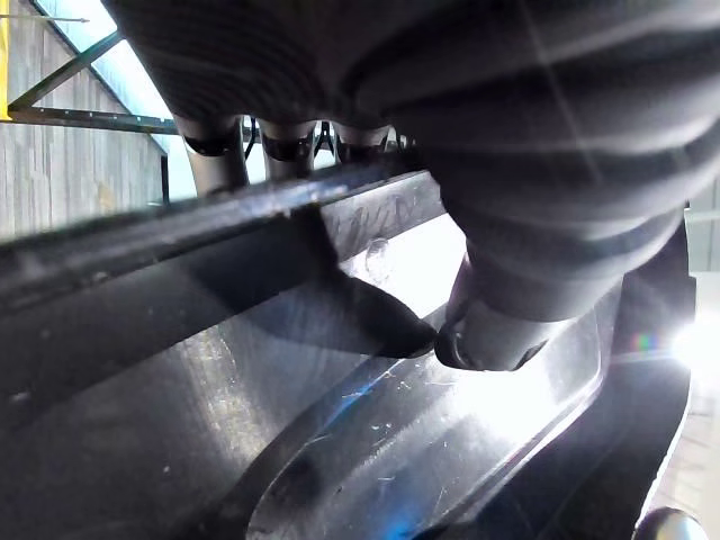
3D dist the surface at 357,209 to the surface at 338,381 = 0.045 m.
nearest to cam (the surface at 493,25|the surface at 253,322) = The surface at 493,25.
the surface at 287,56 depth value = 0.051 m.
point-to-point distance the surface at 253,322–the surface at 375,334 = 0.034 m.
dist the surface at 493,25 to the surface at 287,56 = 0.031 m.
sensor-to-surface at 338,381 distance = 0.090 m.
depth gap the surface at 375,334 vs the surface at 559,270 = 0.044 m.
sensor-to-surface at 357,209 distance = 0.081 m.
